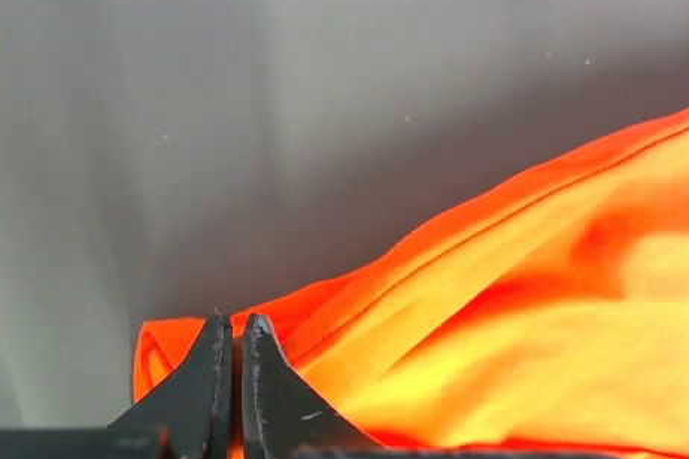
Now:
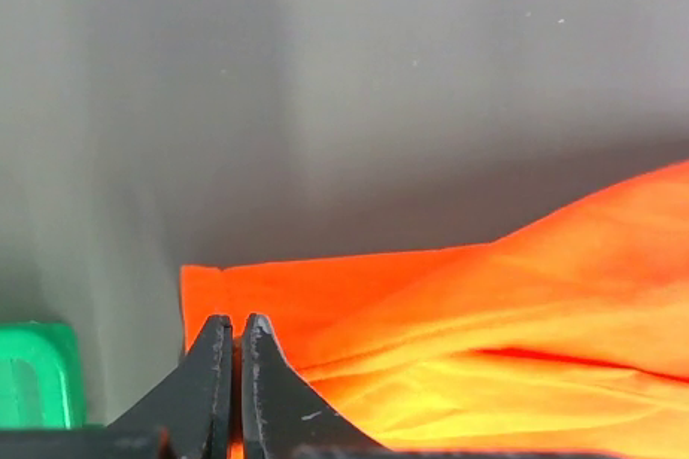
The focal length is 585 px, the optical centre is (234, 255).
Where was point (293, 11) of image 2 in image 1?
[248, 56]
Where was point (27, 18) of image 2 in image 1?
out of view
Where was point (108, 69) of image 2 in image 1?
[8, 139]
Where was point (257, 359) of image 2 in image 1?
on the gripper
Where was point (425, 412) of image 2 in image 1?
out of view
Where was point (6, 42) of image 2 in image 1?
out of view
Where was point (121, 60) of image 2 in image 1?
[25, 126]
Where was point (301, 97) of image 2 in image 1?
[263, 166]
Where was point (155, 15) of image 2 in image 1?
[66, 66]
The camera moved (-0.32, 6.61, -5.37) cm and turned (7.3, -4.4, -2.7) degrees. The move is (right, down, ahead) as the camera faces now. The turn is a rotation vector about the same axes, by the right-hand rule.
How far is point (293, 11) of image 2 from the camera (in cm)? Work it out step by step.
In image 1: (248, 56)
Lens distortion: small
Without the rotation = (248, 56) rotated by (-7.3, 4.4, 2.7) degrees = (299, 137)
Shift in y = 137 − 11 = 126 px
Pixels from centre = 137 − 255 = -118 px
Depth = (focal length × move down − pixels from centre × move ahead) ÷ shift = (585 × 6.61 − (-118) × (-5.37)) ÷ 126 = (3866.85 − 633.66) ÷ 126 = 3233.19 ÷ 126 = 25.7 cm
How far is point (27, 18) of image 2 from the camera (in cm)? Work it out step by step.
In image 1: out of view, so can't triangulate
Estimated depth ≈ 25.6 cm
